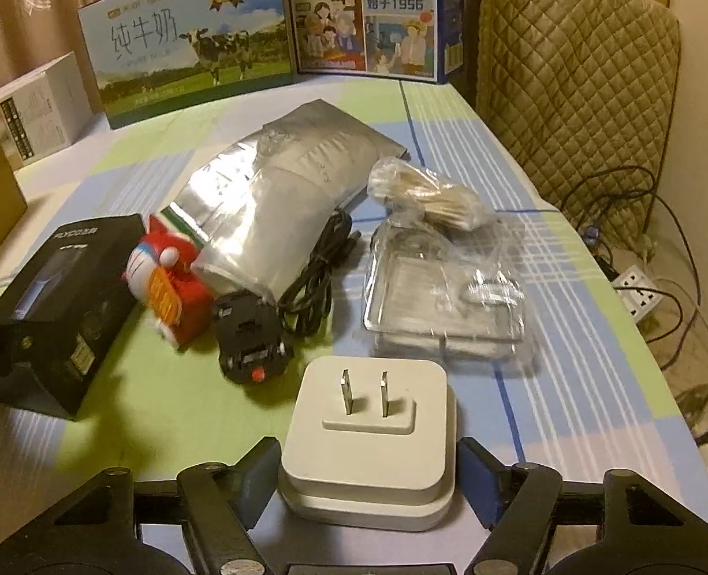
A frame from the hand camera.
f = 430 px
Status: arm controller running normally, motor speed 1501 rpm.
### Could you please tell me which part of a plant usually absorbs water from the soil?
The roots

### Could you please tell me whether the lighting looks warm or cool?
Fairly warm, yellowish indoor lighting

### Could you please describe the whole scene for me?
A table with a checked cloth in blue, green and white holds a white plug adapter, a silver foil bag, a black box, a small red toy, a coiled black cable and some clear plastic packaging. Printed cartons stand at the back, and a quilted chair back is visible to the right with cables near it. The dark jaws of a gripper are at the bottom, on either side of the adapter.

### Can you tell how far the surface at (406, 396) is from the camera? [metres] Number only.
0.135

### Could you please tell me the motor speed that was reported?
1501 rpm

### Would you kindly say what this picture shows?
It shows a gripper's jaws around a white plug adapter on a cloth-covered table with assorted household items and packaging.

### Estimate how far from the lens the point near (168, 279) is. [metres] Number only.
0.200

### distance the white plug adapter near (370, 446) and the point near (168, 279)
[metres] Number only.
0.134

### depth check: the silver foil bag near (278, 198) vs the white plug adapter near (370, 446), which is farther
silver foil bag

